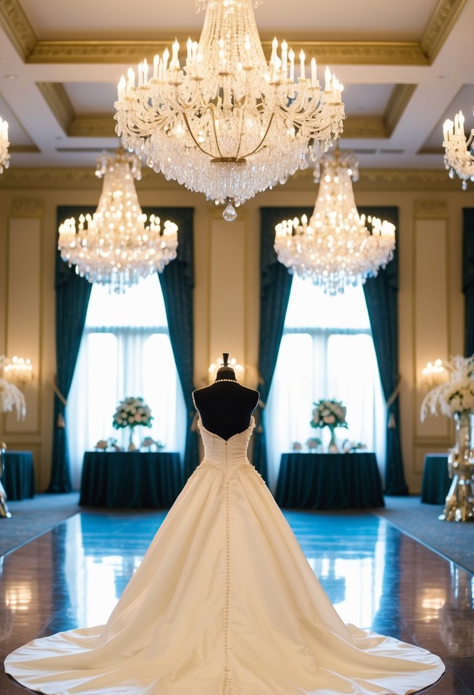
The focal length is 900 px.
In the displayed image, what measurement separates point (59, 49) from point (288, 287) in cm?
512

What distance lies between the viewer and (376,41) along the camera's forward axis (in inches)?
352

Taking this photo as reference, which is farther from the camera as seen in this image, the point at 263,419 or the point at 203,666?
the point at 263,419

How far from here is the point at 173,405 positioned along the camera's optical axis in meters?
12.8

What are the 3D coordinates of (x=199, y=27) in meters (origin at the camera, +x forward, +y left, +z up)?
(8.77, 0.37, 3.15)

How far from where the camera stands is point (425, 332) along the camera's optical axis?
512 inches

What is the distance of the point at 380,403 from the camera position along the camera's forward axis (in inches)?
509

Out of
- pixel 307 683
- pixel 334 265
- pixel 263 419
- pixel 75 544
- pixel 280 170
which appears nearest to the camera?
pixel 307 683

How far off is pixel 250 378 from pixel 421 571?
5.77 meters

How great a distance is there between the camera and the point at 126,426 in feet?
38.9

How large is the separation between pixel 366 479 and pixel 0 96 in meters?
6.46

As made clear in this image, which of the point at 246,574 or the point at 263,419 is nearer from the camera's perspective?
the point at 246,574

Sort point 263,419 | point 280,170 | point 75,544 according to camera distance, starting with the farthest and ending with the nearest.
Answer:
point 263,419 > point 75,544 > point 280,170

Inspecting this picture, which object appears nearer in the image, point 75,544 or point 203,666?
point 203,666

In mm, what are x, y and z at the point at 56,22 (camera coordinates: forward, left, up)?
(8514, 1732, 3119)

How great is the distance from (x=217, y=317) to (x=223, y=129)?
6843 mm

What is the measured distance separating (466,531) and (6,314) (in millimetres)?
7154

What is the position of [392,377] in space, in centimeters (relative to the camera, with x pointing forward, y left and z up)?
(1283, -222, -43)

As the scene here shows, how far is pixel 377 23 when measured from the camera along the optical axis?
855cm

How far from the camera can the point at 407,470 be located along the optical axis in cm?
1293

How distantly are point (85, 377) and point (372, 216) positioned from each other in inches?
188

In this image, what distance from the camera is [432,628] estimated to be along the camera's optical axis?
5501 mm

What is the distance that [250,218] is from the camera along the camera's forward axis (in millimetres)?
13041
